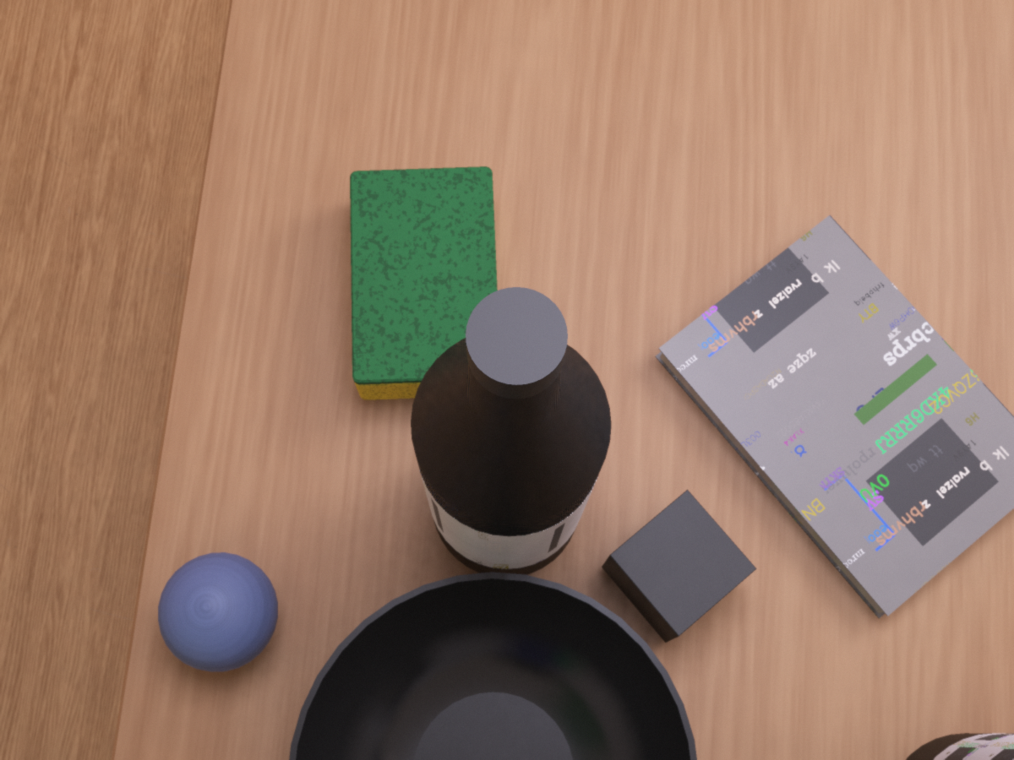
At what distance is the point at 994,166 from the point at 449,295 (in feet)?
1.034

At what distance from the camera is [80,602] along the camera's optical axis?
125.6 centimetres

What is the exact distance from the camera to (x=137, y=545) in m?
1.270

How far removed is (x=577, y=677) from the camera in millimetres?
642

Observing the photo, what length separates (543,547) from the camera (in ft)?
1.903

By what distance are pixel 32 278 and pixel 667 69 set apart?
832mm

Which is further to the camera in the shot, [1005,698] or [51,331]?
[51,331]

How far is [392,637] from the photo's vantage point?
0.627m

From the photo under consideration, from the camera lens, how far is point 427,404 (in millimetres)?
482

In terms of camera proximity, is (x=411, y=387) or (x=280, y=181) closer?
(x=411, y=387)

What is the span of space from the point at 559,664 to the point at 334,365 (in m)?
0.195

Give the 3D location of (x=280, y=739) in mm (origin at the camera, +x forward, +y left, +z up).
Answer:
(645, 111, -177)

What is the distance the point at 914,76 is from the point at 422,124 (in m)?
0.279

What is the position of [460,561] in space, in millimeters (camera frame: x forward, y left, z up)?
(666, 23, -92)

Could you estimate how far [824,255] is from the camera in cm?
69.6

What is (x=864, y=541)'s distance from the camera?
0.657 m

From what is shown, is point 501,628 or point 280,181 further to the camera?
point 280,181

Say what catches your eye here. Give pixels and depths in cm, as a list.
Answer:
- bottle (509, 435): 44.3 cm
- sponge (416, 269): 66.7 cm
